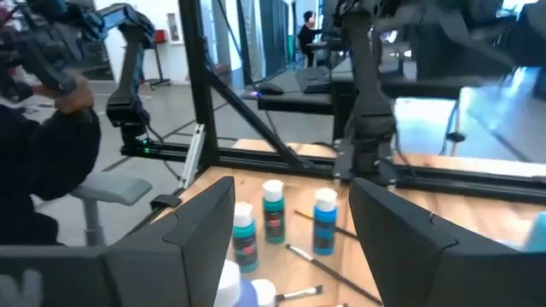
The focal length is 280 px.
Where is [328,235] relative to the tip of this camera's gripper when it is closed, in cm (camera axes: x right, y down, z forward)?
(7.1, 9.6, 28.2)

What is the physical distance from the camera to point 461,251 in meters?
0.06

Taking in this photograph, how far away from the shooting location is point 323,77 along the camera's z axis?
119.0 cm

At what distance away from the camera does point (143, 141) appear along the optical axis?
75.0 cm

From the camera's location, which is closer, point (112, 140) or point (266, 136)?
point (266, 136)

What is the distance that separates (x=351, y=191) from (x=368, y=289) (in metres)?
0.31

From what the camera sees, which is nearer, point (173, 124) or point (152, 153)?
point (152, 153)

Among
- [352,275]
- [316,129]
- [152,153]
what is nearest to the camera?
[352,275]

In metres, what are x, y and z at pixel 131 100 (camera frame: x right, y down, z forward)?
(-0.346, -0.136, 0.686)

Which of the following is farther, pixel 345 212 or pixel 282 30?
pixel 282 30

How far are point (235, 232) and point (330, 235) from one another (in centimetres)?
13.7

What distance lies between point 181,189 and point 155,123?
328.8cm

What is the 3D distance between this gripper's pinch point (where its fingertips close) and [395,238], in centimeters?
4.2

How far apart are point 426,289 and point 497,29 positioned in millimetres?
299

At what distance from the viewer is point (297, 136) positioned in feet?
8.99

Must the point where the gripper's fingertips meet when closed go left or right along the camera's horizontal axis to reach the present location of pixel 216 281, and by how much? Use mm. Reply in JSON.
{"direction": "left", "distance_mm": 27}

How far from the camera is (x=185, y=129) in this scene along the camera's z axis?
11.040ft

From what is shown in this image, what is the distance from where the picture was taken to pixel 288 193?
0.56 meters

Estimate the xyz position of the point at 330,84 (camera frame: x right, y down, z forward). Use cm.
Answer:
(20.8, -24.2, 95.6)

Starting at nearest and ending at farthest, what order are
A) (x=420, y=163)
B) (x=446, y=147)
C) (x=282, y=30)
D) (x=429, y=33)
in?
(x=429, y=33) < (x=420, y=163) < (x=446, y=147) < (x=282, y=30)

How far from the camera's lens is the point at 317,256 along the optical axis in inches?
16.05

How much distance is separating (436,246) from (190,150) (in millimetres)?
607

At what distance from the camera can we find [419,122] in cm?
335.9

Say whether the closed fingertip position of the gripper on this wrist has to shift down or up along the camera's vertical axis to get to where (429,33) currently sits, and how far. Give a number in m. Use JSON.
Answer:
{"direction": "up", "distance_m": 0.127}

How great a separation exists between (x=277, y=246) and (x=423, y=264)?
1.266 feet

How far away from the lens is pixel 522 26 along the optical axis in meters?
0.23

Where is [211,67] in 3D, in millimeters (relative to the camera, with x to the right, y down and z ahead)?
(-126, -184, 585)
